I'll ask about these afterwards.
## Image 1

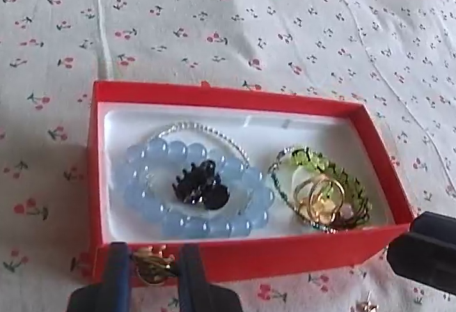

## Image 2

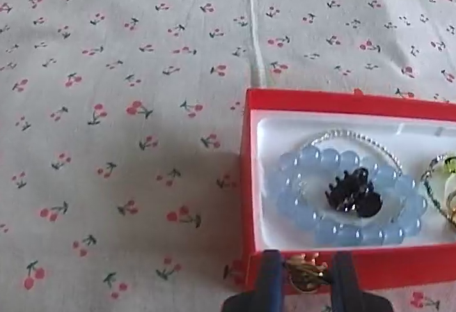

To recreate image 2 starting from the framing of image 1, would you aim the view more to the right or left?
left
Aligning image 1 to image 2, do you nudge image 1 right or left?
right
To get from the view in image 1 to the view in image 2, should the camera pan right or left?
left
